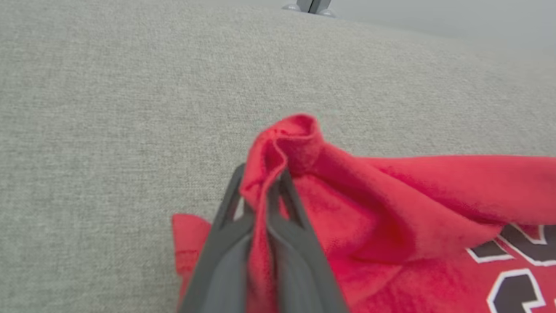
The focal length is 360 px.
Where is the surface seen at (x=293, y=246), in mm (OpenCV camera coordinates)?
(3, 19, 74)

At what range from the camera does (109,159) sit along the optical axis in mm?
160

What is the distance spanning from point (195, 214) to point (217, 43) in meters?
0.144

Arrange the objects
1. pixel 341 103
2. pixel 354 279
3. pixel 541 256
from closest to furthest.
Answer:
pixel 354 279
pixel 541 256
pixel 341 103

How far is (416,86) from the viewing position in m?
0.280

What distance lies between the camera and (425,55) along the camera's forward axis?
0.330m

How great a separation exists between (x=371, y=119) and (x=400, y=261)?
0.354 ft

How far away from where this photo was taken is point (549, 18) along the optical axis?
2.487 feet

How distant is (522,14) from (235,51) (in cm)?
76.4

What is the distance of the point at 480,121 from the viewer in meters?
0.268

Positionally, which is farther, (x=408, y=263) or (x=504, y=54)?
(x=504, y=54)

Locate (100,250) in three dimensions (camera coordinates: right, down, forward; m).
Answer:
(-0.067, 0.035, 0.132)

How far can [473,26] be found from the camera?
0.741 m

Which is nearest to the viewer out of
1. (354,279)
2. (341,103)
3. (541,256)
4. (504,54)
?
(354,279)

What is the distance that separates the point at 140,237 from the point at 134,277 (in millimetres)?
16

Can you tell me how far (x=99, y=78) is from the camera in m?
0.193

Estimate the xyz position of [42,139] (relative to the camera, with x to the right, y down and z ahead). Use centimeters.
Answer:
(-10.7, -0.8, 15.7)

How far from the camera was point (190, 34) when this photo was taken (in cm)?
25.0

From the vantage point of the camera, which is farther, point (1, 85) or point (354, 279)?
point (1, 85)

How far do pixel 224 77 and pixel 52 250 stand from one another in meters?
0.136

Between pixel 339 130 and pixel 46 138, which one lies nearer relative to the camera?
pixel 46 138

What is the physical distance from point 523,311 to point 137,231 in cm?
17.3

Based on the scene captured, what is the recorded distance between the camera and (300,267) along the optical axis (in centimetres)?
7.0
